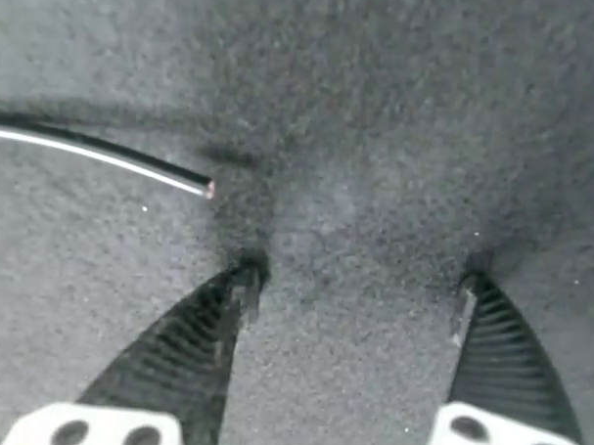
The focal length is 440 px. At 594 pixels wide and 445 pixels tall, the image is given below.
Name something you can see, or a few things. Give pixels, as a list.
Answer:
- cord (97, 153)

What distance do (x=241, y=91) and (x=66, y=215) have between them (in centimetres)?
5.8

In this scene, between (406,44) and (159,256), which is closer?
(406,44)

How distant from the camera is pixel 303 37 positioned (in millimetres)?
86

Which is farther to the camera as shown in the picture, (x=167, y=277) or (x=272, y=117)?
(x=167, y=277)

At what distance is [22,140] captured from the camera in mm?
100

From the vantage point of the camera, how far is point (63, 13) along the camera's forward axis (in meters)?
0.084

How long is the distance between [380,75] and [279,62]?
2.0 centimetres

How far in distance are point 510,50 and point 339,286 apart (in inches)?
2.82

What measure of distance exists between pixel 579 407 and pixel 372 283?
95mm

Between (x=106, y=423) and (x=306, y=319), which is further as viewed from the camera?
(x=306, y=319)

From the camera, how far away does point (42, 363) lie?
15.3 centimetres

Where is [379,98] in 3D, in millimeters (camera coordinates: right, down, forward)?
(17, -26, 92)

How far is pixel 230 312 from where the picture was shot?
107 millimetres

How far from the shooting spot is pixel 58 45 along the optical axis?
8.7cm

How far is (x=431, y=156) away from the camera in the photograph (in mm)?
100

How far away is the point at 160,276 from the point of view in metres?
0.126

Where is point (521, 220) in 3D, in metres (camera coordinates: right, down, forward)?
(0.054, 0.000, 0.109)
